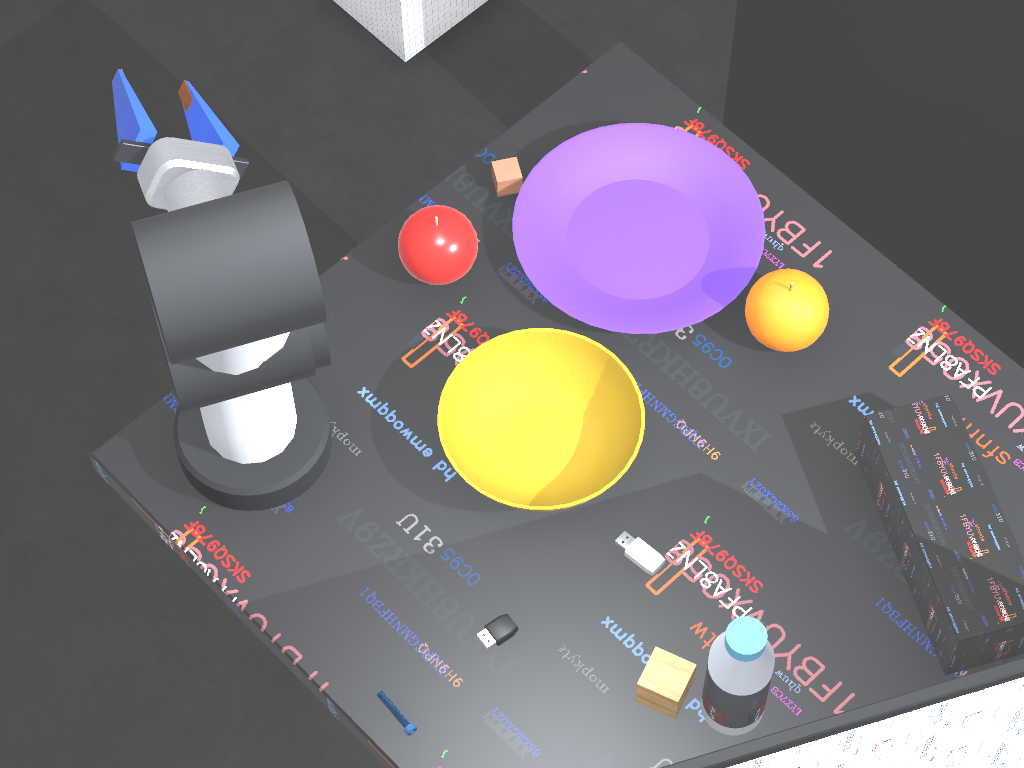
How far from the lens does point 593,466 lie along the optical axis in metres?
1.887

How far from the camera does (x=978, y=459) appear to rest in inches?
71.72

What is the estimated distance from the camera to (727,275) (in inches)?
77.48

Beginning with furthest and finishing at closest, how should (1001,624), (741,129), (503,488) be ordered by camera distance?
(741,129) → (503,488) → (1001,624)

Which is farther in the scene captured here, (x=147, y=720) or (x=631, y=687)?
(x=147, y=720)

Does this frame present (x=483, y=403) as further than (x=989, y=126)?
No

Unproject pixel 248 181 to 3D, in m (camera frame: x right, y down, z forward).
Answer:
(-0.323, -0.248, 2.856)

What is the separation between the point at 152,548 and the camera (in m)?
2.610

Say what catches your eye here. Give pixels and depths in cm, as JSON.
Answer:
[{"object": "bowl", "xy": [541, 419], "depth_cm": 191.3}]

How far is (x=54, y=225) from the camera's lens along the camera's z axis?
2.826 metres

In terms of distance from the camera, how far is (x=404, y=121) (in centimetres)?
289.9

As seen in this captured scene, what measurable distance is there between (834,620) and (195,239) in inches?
25.08

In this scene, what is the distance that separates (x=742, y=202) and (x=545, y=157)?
0.175 meters

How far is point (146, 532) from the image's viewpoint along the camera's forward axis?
2.620 metres

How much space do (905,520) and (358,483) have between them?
17.26 inches

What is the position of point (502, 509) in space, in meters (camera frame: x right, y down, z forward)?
(-0.008, 0.101, 1.877)

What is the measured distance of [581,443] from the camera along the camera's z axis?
1.902 meters

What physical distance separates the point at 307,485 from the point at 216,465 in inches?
2.96
